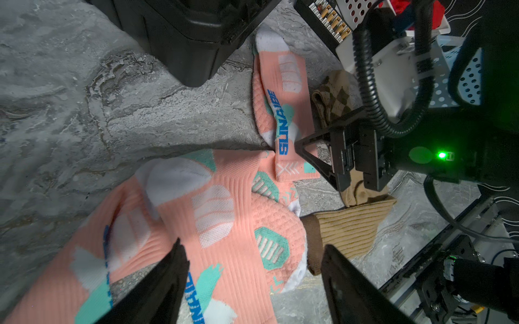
How far is the fingertip position from the black toolbox at <182, 36> (mm)? No need to be exact. Digits only.
155

Relative to where the hand is now, is the tan ribbed sock at <351, 224> left or right?
right

How far are the fingers' ends from the salmon-pink sock at <213, 213> (mm)? No need to be exact. Digits only.
106

How far is the tan ribbed sock at <351, 224> in front of your fingers, counting only the gripper's forward direction (mm)? No need to be exact. Digits only.
136

